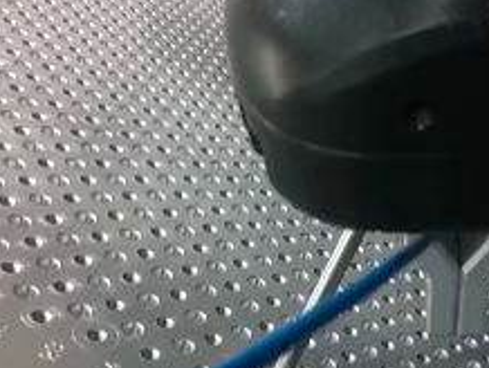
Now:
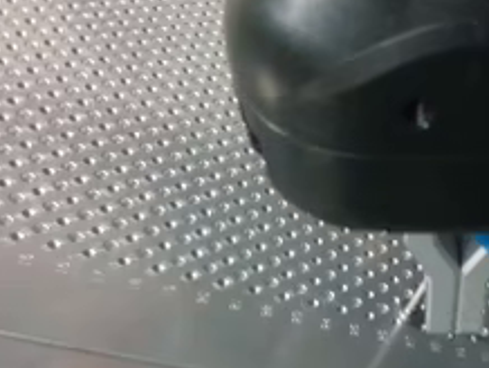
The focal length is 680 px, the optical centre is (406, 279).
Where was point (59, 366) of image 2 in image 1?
out of view
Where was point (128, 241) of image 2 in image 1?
out of view
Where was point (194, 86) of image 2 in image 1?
[30, 58]
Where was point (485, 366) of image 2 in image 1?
out of view
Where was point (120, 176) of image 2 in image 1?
out of view
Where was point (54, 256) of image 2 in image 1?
out of view
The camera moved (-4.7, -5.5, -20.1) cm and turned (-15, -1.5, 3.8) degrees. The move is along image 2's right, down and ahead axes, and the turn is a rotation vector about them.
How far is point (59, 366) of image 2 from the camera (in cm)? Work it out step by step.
Same point in image 1: out of view, so can't triangulate
Depth by eye ~ 36.1 cm
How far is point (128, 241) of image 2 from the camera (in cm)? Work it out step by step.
Same point in image 1: out of view, so can't triangulate
Depth by eye ~ 43.6 cm
